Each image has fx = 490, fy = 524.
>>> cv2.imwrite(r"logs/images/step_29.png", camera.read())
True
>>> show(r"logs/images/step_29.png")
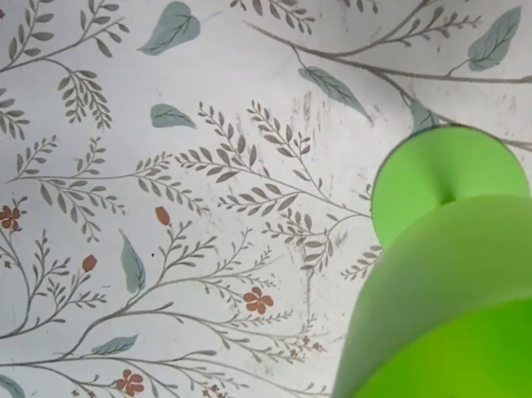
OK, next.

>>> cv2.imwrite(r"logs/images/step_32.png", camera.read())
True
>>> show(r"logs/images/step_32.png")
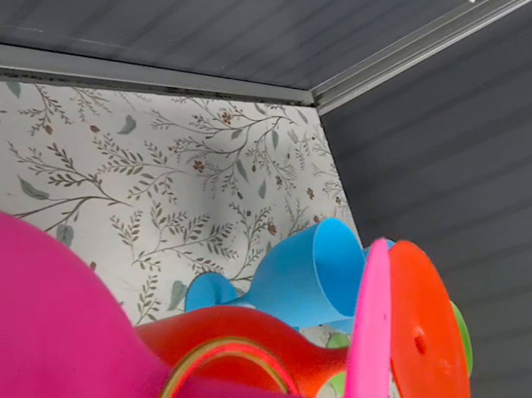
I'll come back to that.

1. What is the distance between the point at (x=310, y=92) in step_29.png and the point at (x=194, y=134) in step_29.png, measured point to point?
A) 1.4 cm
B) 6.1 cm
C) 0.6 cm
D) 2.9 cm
B) 6.1 cm
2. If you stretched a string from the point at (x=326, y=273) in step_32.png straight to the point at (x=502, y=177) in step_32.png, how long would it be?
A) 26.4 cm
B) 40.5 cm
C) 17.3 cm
B) 40.5 cm
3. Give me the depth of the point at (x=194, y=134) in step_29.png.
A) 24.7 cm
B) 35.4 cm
A) 24.7 cm
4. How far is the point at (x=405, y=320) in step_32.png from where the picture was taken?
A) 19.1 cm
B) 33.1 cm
A) 19.1 cm
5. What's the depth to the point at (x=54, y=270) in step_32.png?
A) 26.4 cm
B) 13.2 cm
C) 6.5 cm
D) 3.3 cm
B) 13.2 cm
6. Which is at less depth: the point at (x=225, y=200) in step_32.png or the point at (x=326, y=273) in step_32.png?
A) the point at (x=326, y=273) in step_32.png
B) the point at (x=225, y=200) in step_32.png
A) the point at (x=326, y=273) in step_32.png
